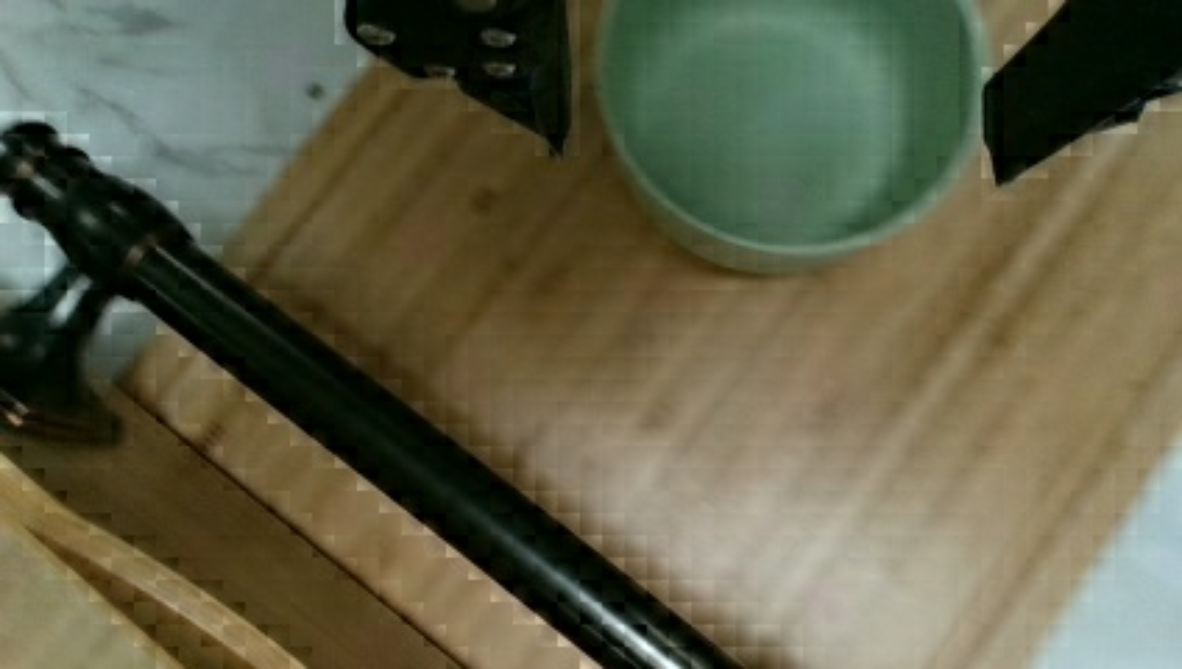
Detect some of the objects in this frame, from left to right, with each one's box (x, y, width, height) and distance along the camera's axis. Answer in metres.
- wooden drawer: [0, 393, 457, 276], 0.203 m
- black metal rod: [128, 243, 611, 426], 0.223 m
- green bowl: [597, 0, 390, 273], 0.302 m

